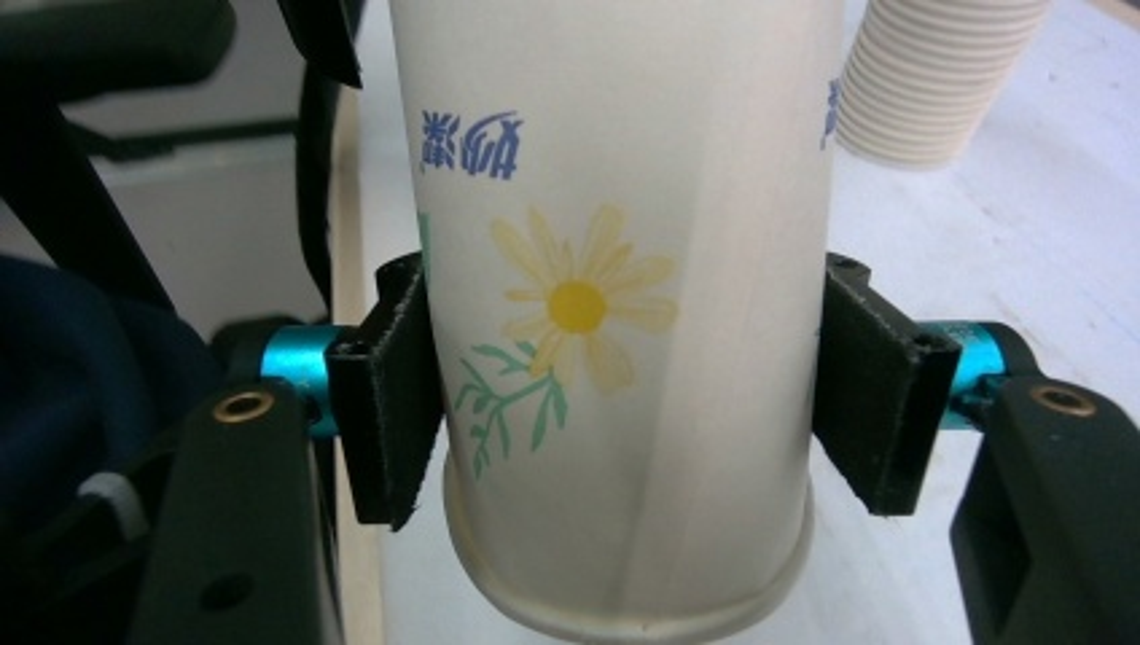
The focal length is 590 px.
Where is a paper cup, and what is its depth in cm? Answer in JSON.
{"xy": [622, 122], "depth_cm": 6.6}
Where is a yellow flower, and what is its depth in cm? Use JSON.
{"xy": [587, 288], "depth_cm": 7.3}
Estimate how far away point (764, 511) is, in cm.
8.6
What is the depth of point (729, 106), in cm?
6.5
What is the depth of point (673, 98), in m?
0.064
